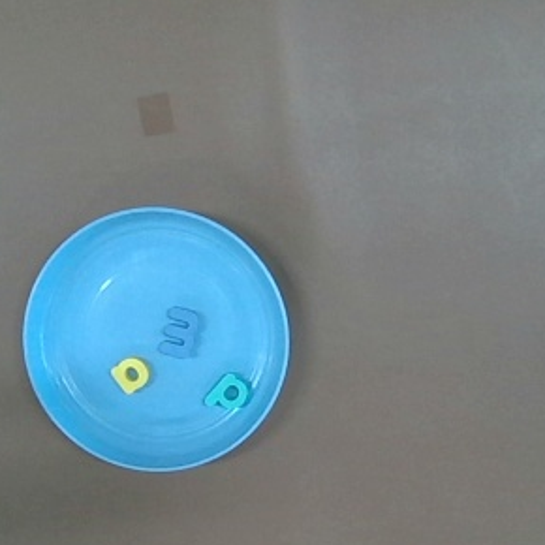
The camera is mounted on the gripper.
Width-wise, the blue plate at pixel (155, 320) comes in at 0.198 m.
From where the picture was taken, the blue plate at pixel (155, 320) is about 0.557 m away.
